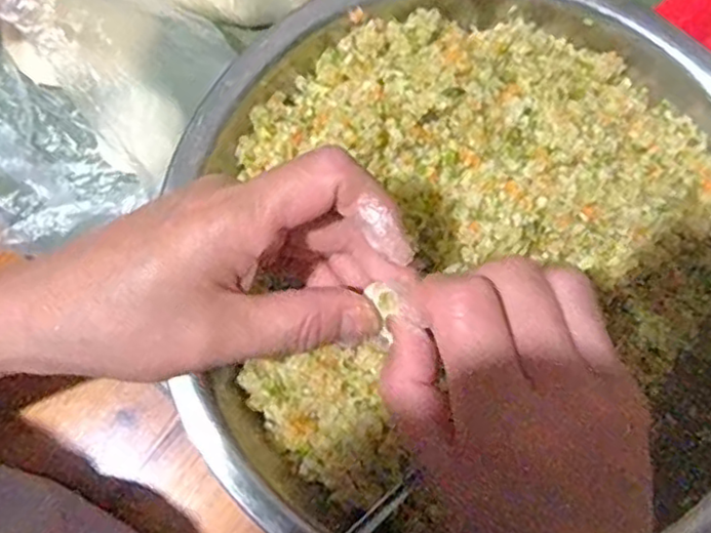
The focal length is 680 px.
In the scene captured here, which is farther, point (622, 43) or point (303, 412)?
point (622, 43)

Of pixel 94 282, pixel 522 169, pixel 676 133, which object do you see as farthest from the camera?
pixel 676 133

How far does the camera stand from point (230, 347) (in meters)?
0.227

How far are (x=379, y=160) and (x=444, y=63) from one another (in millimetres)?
52

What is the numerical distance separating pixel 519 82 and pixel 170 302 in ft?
0.625

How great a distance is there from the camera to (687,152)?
12.76 inches

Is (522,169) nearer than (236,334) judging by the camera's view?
No

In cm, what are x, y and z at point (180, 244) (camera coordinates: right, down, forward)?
(-5.5, -0.7, 21.4)

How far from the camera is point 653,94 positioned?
13.32 inches

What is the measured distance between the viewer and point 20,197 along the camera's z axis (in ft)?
1.227

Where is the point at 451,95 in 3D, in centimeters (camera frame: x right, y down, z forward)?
(4.1, -7.3, 28.9)

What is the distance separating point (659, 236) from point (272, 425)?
19.2 cm

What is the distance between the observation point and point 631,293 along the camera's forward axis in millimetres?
321

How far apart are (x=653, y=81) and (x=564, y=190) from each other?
100 millimetres

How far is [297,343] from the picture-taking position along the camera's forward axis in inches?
9.26

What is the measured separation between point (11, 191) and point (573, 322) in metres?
0.308

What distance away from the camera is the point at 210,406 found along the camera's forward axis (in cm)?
30.6

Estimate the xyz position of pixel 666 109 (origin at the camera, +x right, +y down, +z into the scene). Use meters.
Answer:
(0.156, -0.079, 0.336)

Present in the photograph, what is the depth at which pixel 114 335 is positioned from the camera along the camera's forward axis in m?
0.218

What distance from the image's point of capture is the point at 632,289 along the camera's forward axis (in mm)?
320

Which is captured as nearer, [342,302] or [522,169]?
[342,302]

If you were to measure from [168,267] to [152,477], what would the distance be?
0.187m

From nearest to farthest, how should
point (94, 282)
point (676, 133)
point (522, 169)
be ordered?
point (94, 282), point (522, 169), point (676, 133)
